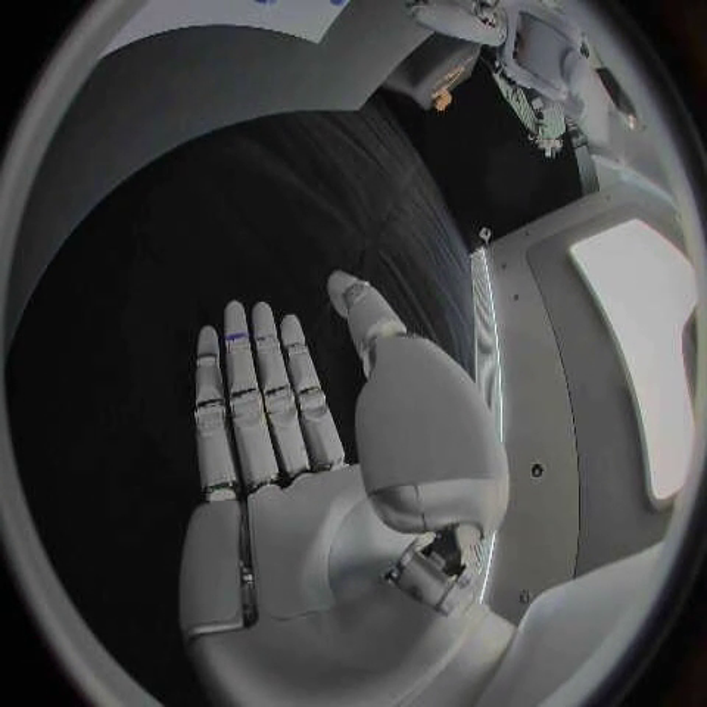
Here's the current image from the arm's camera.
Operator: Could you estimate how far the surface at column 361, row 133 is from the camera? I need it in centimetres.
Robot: 111.5 centimetres.
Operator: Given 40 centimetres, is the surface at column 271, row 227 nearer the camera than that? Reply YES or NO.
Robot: NO.
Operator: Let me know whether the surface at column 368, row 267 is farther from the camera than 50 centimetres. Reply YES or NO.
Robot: YES.
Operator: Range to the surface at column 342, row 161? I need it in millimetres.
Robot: 893 millimetres.
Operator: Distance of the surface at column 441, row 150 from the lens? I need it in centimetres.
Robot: 182.1 centimetres.
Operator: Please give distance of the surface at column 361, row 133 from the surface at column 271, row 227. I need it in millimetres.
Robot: 1167 millimetres.
